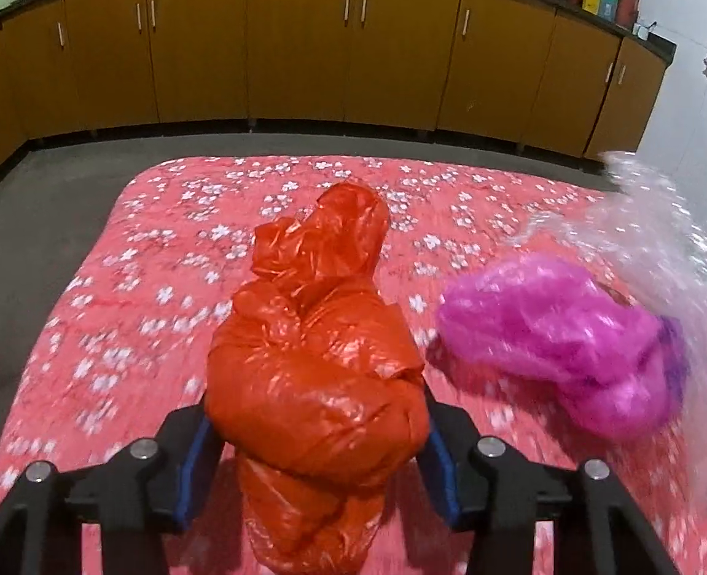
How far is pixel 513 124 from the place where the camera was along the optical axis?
56.04 inches

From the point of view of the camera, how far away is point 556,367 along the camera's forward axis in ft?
0.436

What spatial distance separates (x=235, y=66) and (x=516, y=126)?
3.864 ft

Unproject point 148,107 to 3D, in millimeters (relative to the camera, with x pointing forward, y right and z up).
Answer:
(1218, -803, 724)

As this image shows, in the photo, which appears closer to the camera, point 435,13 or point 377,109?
point 435,13

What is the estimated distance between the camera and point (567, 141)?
58.26 inches

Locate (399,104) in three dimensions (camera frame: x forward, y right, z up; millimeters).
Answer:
(1351, 192, 714)

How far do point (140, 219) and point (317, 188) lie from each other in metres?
0.125

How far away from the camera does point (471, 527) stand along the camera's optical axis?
0.064 meters

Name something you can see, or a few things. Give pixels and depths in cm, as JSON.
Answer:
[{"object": "pink plastic bag", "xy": [567, 344], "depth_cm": 12.8}, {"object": "crumpled red plastic bag", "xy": [315, 368], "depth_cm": 8.4}, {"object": "red floral table", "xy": [124, 325], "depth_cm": 16.3}]

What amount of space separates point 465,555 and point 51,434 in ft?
0.586

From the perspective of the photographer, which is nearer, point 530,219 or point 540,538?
point 540,538

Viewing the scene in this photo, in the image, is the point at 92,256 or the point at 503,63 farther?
the point at 503,63

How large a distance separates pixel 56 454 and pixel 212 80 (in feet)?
4.690

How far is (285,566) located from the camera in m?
0.073

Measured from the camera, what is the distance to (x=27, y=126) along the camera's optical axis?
1110 millimetres

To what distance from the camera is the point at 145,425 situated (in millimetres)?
131

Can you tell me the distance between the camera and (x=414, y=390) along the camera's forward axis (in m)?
0.091
